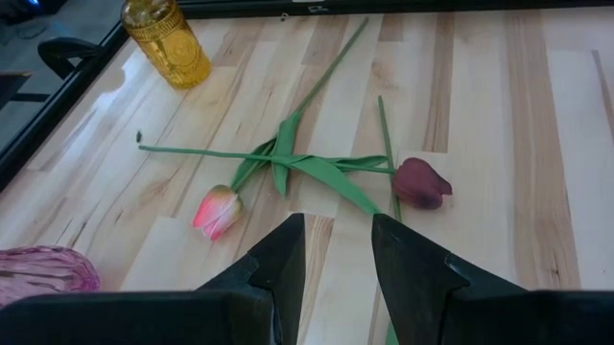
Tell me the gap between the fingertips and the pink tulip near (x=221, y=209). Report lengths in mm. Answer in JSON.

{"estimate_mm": 178}

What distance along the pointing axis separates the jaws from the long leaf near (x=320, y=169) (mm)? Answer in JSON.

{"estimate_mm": 170}

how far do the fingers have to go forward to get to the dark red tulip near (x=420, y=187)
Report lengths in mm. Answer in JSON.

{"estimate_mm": 129}

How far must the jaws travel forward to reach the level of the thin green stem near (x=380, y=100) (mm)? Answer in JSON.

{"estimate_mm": 241}

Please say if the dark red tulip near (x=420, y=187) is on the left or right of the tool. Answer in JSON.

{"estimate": "right"}

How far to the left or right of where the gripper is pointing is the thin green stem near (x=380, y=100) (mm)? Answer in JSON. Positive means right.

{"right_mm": 63}

